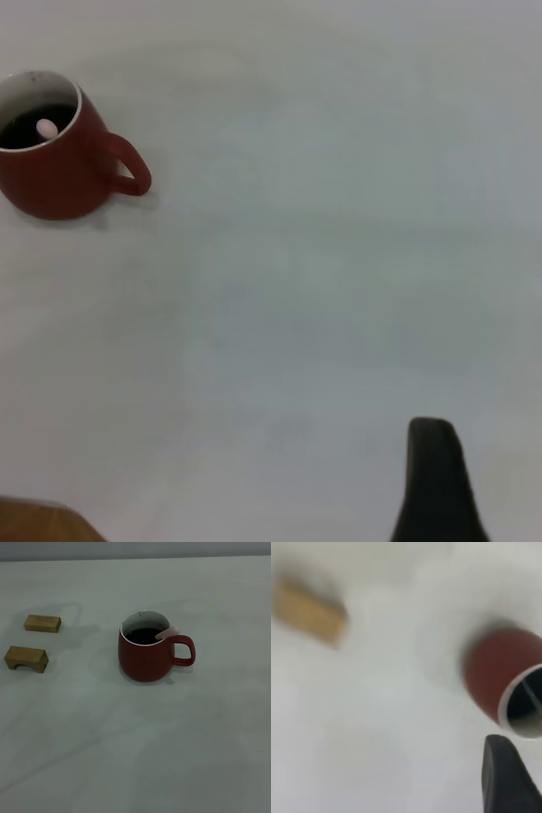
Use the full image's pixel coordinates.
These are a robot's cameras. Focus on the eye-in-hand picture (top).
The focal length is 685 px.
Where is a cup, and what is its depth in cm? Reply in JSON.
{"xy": [54, 169], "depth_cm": 51.5}
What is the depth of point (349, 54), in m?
0.67
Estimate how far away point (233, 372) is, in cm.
50.3
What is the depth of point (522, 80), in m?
0.65
